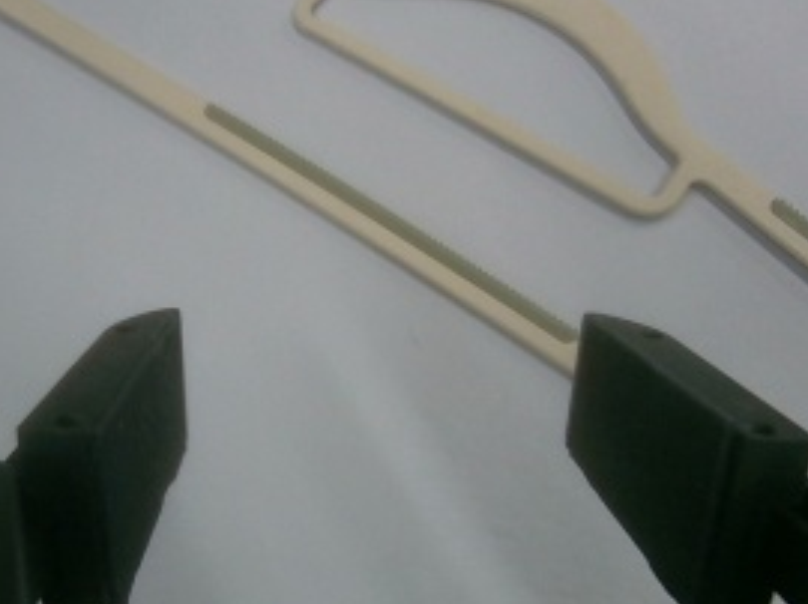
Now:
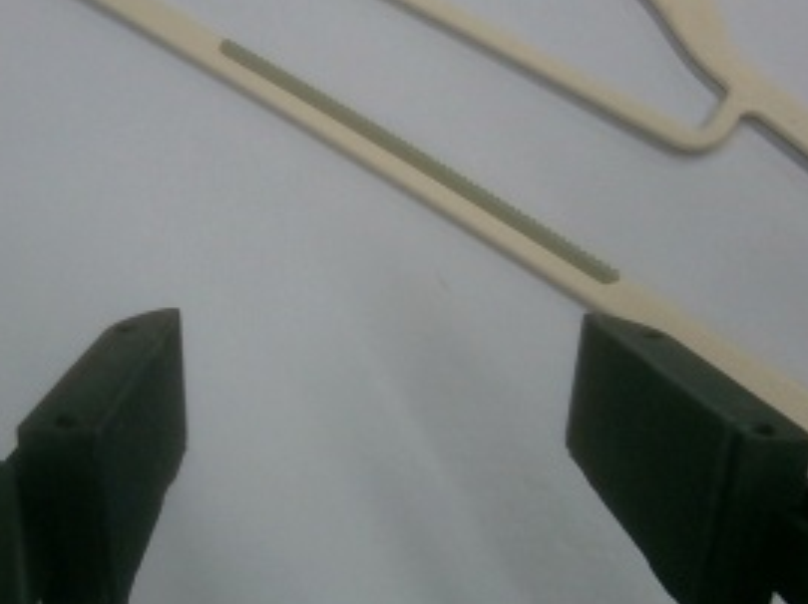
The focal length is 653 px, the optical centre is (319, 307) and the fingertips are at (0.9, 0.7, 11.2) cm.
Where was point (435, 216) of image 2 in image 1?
[403, 271]
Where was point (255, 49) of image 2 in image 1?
[238, 113]
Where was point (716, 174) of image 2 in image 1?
[668, 238]
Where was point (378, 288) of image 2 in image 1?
[350, 335]
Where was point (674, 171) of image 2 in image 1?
[630, 235]
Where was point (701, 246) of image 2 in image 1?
[654, 306]
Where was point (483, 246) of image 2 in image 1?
[447, 299]
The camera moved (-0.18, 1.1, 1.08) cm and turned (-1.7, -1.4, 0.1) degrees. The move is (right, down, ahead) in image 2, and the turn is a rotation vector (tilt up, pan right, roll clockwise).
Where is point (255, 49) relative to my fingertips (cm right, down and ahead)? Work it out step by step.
In image 1: (238, 113)
Lens distortion: small
Without the rotation = (238, 113) rotated by (1.7, 1.4, -0.1) degrees = (253, 92)
Parallax in y = 92 - 49 = 43 px
Pixels from centre = 92 - 307 = -215 px
Depth = (focal length * move down - pixels from centre * move ahead) / parallax = (653 * 1.1 - (-215) * 1.08) / 43 = (718.3 - (-232.2)) / 43 = 950.5 / 43 = 22.1 cm
Right of the camera = (x - centre x) * depth / focal length = (255 - 319) * 22.1 / 653 = -2.2 cm
Down from the camera = (y - centre y) * depth / focal length = (49 - 307) * 22.1 / 653 = -8.7 cm
Offset = (right, down, depth) - fingertips = (-2.2, -8.7, 22.1) - (0.9, 0.7, 11.2) = (-3.1, -9.4, 10.9) cm
Between the fingers? no
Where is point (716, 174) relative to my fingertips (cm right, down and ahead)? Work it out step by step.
In image 1: (668, 238)
Lens distortion: small
Without the rotation = (668, 238) rotated by (1.7, 1.4, -0.1) degrees = (690, 217)
Parallax in y = 217 - 174 = 43 px
Pixels from centre = 217 - 307 = -90 px
Depth = (focal length * move down - pixels from centre * move ahead) / parallax = (653 * 1.1 - (-90) * 1.08) / 43 = (718.3 - (-97.2)) / 43 = 815.5 / 43 = 19.0 cm
Right of the camera ≈ 11.7 cm
Down from the camera ≈ -3.9 cm
Offset = (right, down, depth) - fingertips = (11.7, -3.9, 19.0) - (0.9, 0.7, 11.2) = (10.8, -4.6, 7.8) cm
Between the fingers? no
